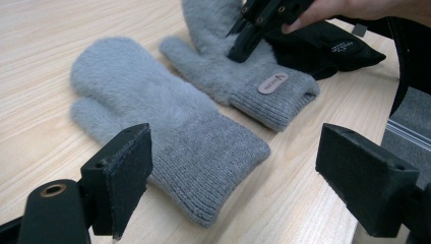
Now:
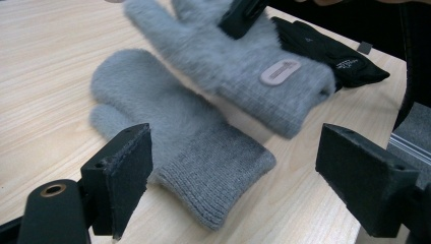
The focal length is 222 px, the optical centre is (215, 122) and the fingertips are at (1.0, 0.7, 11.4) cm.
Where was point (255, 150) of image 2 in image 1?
[247, 139]
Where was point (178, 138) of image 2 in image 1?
[164, 130]
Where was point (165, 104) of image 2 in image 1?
[149, 94]
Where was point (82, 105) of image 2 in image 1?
[62, 99]
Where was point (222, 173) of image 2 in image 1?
[212, 166]
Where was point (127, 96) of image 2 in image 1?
[109, 87]
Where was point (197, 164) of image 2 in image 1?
[186, 157]
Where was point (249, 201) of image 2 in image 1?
[243, 194]
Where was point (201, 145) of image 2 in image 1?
[190, 137]
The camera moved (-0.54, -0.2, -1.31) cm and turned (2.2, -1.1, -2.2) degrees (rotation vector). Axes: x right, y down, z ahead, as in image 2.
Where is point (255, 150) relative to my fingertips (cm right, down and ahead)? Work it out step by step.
Same point in image 1: (247, 139)
Lens distortion: small
Without the rotation = (247, 139) rotated by (-2.2, 1.1, 2.2) degrees = (251, 149)
Parallax in x = 251 - 255 = -4 px, too small to triangulate
Estimated depth ≈ 18.7 cm
Right of the camera = (x - centre x) * depth / focal length = (255 - 215) * 18.7 / 222 = 3.4 cm
Down from the camera = (y - centre y) * depth / focal length = (150 - 122) * 18.7 / 222 = 2.4 cm
From the fingertips = (right, down, depth) - fingertips = (3.4, 2.4, 18.7) - (1.0, 0.7, 11.4) = (2.4, 1.7, 7.3) cm
Would closing now pinch that exact spot? no
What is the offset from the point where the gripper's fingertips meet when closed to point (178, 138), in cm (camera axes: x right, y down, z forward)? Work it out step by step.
Same point in image 1: (164, 130)
Lens distortion: small
Without the rotation = (164, 130) rotated by (-2.2, 1.1, 2.2) degrees = (168, 137)
Parallax in x = 168 - 178 = -10 px
Pixels from centre = 168 - 215 = -47 px
Depth = (focal length * move right - pixels from centre * move ahead) / parallax = (222 * (-0.54) - (-47) * (-1.31)) / (-10) = (-119.88 - 61.57) / (-10) = -181.45 / (-10) = 18.1 cm
Right of the camera = (x - centre x) * depth / focal length = (178 - 215) * 18.1 / 222 = -3.0 cm
Down from the camera = (y - centre y) * depth / focal length = (138 - 122) * 18.1 / 222 = 1.3 cm
From the fingertips = (right, down, depth) - fingertips = (-3.0, 1.3, 18.1) - (1.0, 0.7, 11.4) = (-4.0, 0.6, 6.7) cm
Would closing now pinch that exact spot? no
